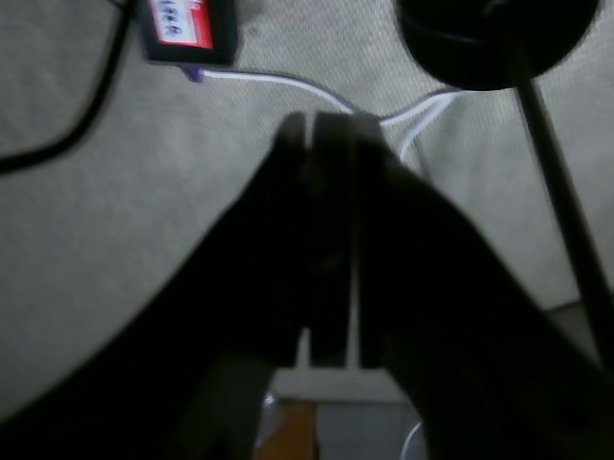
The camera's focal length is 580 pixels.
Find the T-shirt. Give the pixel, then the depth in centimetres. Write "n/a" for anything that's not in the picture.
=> n/a
